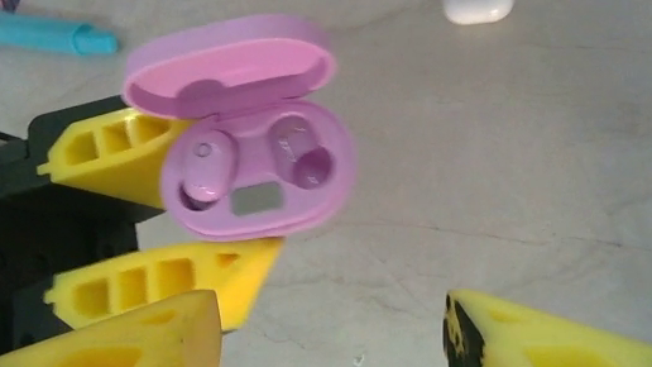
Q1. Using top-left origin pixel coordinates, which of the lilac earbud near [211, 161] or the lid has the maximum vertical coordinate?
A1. the lilac earbud

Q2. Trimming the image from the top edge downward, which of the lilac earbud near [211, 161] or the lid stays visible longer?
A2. the lilac earbud

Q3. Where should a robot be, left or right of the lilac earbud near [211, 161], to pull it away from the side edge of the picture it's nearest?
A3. right

